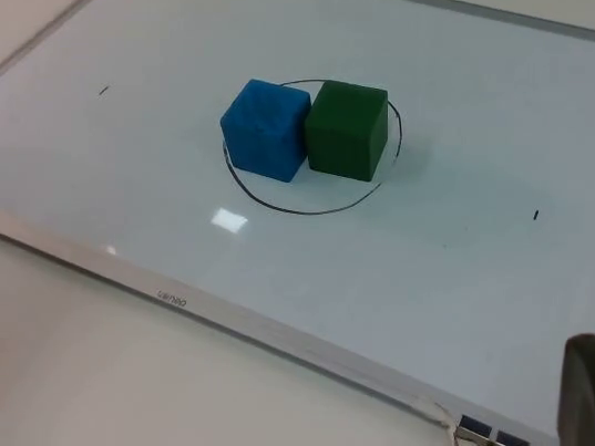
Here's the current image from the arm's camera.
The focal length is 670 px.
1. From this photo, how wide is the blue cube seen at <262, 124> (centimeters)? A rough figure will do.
6
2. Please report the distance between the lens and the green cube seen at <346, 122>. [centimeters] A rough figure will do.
47
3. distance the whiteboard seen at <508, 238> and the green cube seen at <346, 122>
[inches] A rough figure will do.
5
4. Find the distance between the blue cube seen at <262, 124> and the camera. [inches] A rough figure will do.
19
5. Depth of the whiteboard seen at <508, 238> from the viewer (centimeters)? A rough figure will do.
46
